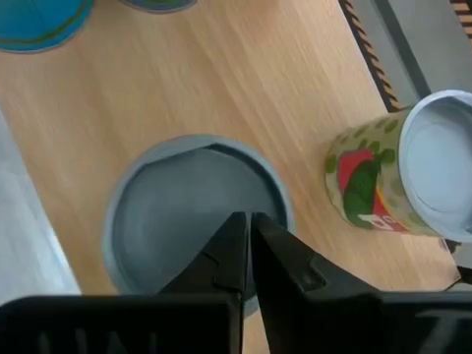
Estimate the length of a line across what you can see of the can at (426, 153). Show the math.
Physical size ≈ 6.0 cm
Endpoints: (415, 233), (435, 93)
Size in pixels = sqrt((435 - 415)^2 + (233 - 93)^2) = 141 px
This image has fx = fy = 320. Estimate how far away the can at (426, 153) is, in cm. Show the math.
Depth = focal length * physical size / size in pixels = 320 * 6.0 / 141 = 13.6 cm
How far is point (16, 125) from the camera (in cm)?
15.1
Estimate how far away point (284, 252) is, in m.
0.08
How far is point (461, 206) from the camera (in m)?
0.14
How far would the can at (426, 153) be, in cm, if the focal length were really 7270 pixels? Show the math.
Depth = focal length * physical size / size in pixels = 7270 * 6.0 / 141 = 309.4 cm
